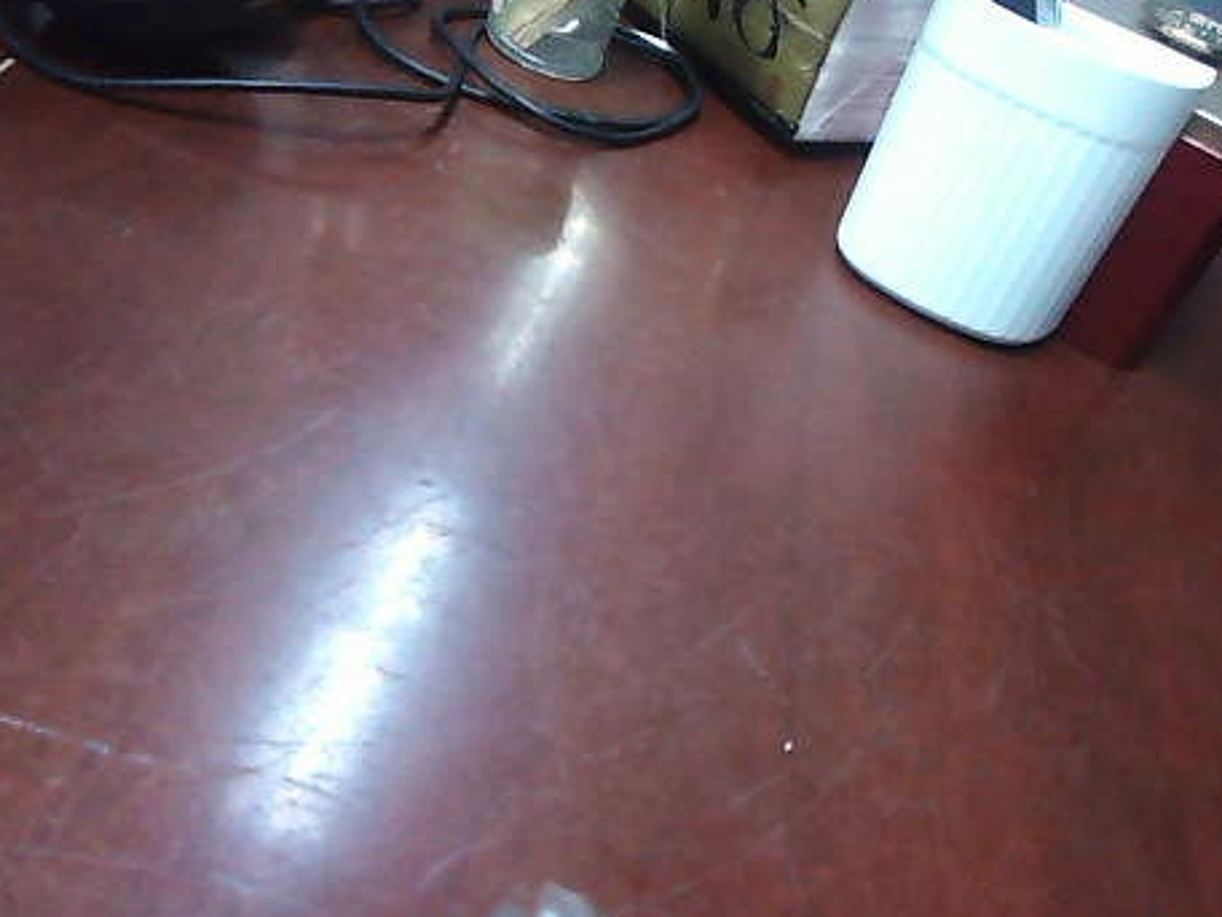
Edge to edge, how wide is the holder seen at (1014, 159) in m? 0.085m
